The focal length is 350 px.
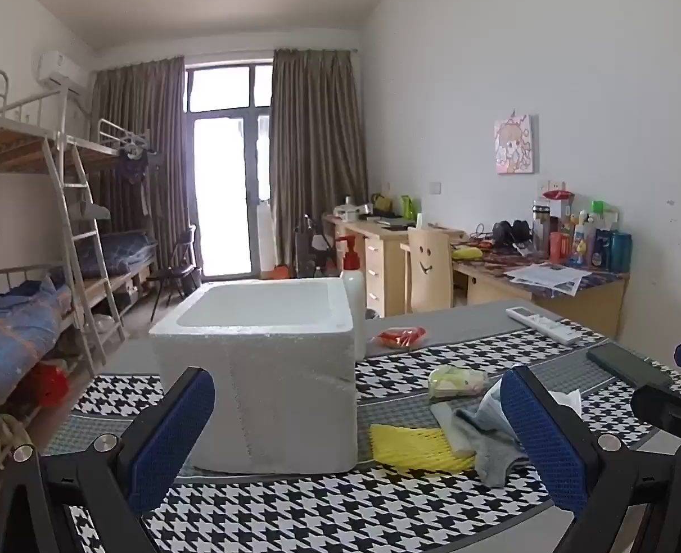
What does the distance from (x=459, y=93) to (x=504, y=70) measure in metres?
0.48

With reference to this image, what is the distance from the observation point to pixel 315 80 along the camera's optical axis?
366.1 cm

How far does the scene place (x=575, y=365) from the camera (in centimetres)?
46.1

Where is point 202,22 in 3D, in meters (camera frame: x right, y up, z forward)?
(-1.640, 2.907, 2.978)

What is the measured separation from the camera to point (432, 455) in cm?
30.8

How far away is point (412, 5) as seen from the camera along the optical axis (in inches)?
90.11

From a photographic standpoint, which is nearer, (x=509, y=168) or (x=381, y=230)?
(x=509, y=168)

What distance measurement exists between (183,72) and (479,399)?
14.286ft

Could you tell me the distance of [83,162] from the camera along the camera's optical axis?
7.558ft

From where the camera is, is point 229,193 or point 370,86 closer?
point 370,86

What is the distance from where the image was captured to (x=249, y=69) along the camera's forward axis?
142.31 inches

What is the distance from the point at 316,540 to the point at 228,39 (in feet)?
15.03

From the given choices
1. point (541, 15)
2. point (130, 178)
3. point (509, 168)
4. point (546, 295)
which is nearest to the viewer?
point (546, 295)

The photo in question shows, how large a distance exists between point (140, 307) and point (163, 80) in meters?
2.60

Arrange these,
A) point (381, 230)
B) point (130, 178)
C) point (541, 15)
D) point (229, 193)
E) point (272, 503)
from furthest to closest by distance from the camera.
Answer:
point (229, 193), point (130, 178), point (381, 230), point (541, 15), point (272, 503)

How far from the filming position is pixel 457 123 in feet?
6.74

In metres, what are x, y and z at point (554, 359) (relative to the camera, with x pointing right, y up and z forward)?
(0.357, -0.143, 0.490)

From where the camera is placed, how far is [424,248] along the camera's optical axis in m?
1.44

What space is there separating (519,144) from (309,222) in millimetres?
2367

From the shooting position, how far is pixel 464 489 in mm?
273

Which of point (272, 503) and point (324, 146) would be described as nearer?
point (272, 503)

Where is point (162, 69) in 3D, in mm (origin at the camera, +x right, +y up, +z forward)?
(-2153, 2427, 3175)

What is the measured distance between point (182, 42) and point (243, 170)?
1889mm
